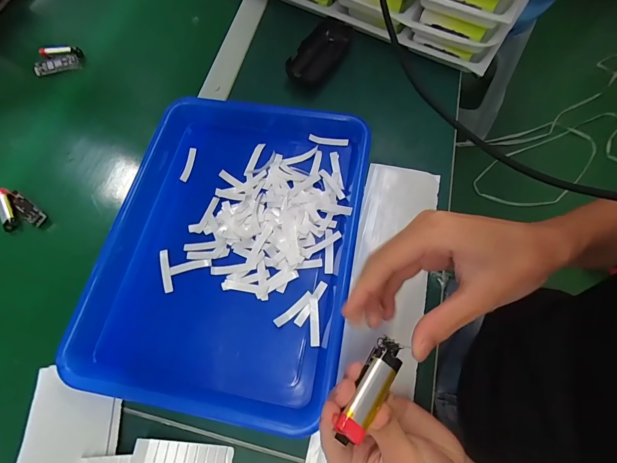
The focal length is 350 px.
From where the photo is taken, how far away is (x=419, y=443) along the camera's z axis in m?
0.23

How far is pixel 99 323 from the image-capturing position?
347 millimetres

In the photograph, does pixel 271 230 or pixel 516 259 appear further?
pixel 271 230

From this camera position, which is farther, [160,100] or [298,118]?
[160,100]

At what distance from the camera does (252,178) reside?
0.40 m

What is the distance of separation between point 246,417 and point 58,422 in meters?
0.17

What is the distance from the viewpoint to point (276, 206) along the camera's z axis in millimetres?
377

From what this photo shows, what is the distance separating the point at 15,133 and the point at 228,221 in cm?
54.3

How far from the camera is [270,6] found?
0.54m

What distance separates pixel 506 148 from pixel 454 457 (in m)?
1.35

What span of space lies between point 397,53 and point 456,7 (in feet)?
0.29

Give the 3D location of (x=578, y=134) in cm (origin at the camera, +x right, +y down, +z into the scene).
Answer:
(105.0, -37.8, 134.8)

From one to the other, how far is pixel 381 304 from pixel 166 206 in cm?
26.4

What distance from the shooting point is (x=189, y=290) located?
1.157 ft

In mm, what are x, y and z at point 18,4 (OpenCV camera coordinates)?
(-515, -403, 614)

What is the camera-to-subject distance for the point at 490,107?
1193 millimetres

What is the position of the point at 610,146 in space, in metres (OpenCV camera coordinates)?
(1.151, -0.325, 1.320)

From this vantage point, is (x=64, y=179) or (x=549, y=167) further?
(x=549, y=167)

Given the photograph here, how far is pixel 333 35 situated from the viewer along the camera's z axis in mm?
481

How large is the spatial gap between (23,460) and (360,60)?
560 millimetres

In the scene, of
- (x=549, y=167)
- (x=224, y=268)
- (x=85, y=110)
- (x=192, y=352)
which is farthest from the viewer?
(x=549, y=167)

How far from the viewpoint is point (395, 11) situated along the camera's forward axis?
44.7cm

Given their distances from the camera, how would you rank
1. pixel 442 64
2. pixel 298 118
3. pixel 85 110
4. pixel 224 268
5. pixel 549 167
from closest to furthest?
1. pixel 224 268
2. pixel 298 118
3. pixel 442 64
4. pixel 85 110
5. pixel 549 167
